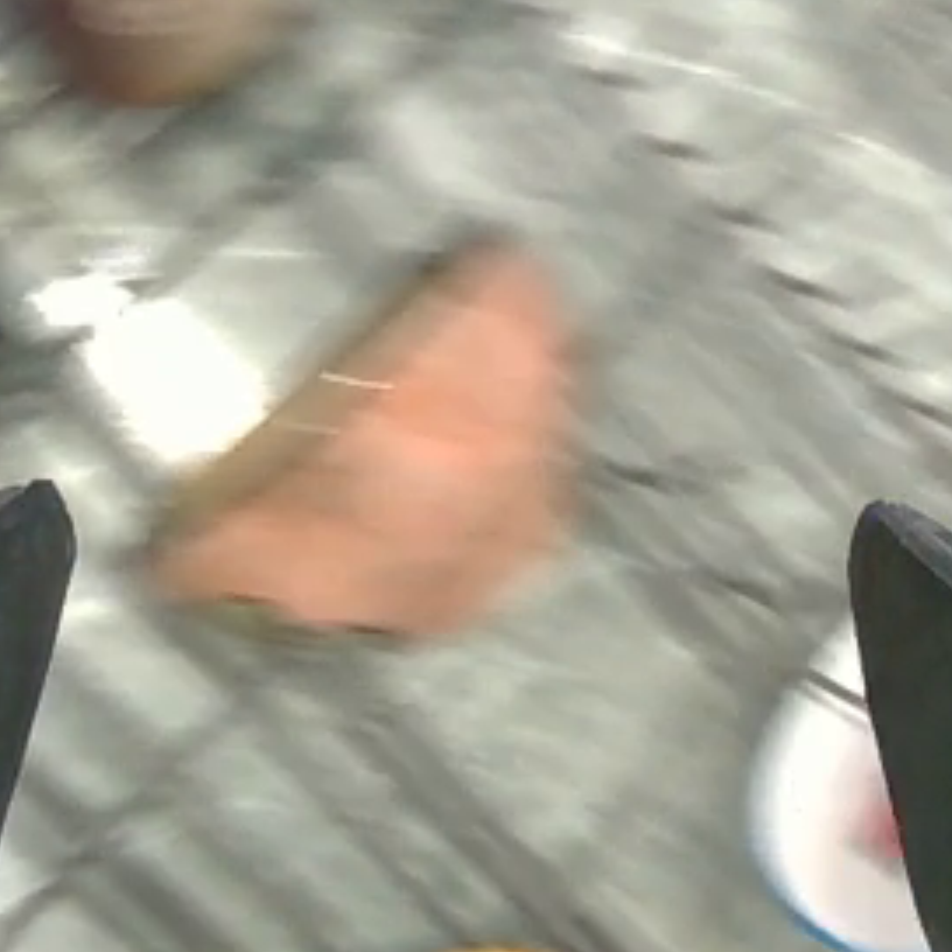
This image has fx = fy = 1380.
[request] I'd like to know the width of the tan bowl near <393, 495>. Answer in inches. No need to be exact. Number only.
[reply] 4
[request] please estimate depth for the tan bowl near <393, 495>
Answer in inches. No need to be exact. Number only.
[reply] 12
